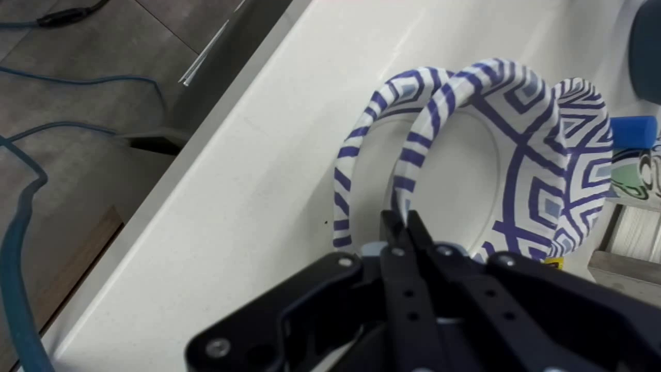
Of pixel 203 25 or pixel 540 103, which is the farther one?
pixel 203 25

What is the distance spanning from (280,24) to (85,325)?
0.579ft

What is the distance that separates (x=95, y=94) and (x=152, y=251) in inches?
33.61

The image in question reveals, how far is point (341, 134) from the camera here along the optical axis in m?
0.226

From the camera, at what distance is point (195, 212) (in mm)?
185

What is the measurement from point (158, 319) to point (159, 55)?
898mm

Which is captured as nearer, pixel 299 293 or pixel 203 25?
pixel 299 293

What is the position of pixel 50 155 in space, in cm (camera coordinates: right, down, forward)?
(-61.4, -7.4, 82.4)

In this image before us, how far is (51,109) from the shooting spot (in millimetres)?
817

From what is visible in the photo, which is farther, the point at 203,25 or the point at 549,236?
the point at 203,25

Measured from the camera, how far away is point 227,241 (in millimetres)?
195

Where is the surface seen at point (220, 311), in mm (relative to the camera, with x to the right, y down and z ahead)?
(-59, 64, 198)

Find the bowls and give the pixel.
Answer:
[465,165]

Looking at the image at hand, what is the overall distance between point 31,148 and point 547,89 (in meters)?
0.969

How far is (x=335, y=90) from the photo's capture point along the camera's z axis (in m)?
0.220

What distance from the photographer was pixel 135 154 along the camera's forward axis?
0.914 m

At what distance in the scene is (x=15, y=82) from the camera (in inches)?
30.58

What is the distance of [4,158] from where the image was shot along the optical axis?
2.565 feet
